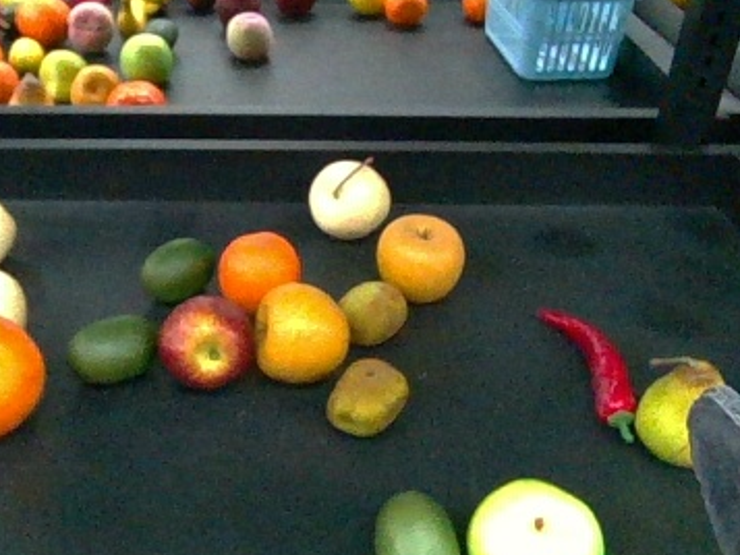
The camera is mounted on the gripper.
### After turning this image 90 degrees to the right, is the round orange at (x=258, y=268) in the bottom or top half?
top

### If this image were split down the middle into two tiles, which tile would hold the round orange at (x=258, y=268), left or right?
left

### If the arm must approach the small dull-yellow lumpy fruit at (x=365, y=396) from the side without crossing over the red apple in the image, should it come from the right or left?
right

